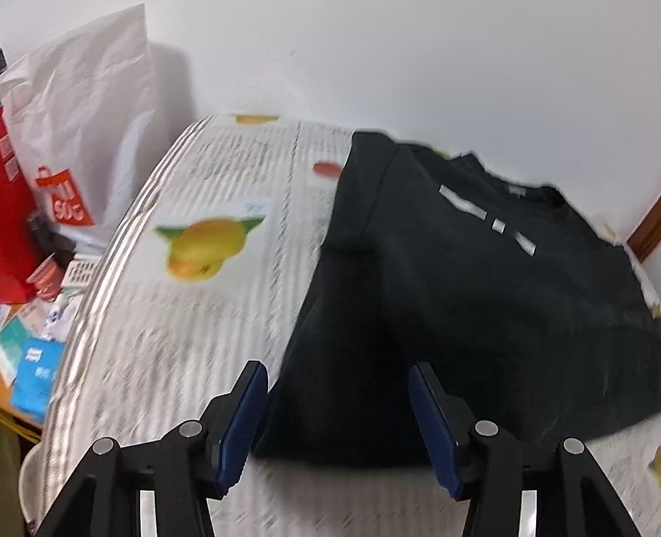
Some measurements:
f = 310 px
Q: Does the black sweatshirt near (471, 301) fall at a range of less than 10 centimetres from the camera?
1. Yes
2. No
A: 2. No
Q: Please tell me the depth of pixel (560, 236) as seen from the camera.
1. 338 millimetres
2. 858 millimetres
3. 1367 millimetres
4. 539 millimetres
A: 1. 338 millimetres
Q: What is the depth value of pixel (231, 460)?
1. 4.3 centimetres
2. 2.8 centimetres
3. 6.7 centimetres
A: 3. 6.7 centimetres
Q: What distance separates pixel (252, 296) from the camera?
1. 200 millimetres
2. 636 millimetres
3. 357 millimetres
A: 1. 200 millimetres
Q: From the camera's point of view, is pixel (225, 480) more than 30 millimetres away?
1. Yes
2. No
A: 1. Yes
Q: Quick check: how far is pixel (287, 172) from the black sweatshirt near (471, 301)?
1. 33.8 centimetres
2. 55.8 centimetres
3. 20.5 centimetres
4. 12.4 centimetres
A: 3. 20.5 centimetres
